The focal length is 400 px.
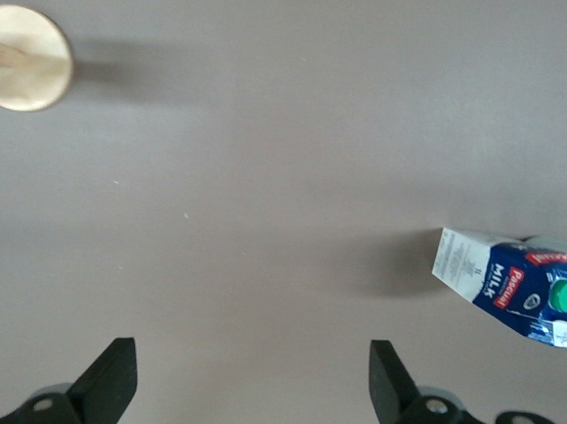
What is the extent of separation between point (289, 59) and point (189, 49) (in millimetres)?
127

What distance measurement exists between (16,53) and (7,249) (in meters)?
0.258

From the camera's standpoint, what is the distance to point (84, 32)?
0.491 m

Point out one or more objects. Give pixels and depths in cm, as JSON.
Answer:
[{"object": "milk", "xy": [517, 290], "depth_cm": 41.4}]

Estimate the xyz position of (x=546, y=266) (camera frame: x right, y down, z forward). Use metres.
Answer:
(0.260, 0.054, 0.394)

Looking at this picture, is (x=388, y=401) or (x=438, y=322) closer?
(x=388, y=401)

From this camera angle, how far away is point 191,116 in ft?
1.696

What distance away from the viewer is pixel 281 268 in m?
0.561

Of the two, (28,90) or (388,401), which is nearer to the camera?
(388,401)

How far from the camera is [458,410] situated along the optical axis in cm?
10.6

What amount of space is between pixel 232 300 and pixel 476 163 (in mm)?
391

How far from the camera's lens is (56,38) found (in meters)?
0.480

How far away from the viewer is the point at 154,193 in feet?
1.745

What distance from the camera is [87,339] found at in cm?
56.4

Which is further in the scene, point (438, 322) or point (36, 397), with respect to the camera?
point (438, 322)

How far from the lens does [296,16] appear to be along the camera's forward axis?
1.649 ft

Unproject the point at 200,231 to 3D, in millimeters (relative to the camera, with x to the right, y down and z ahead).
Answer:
(-115, 27, 545)

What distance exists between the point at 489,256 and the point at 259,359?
0.344 meters
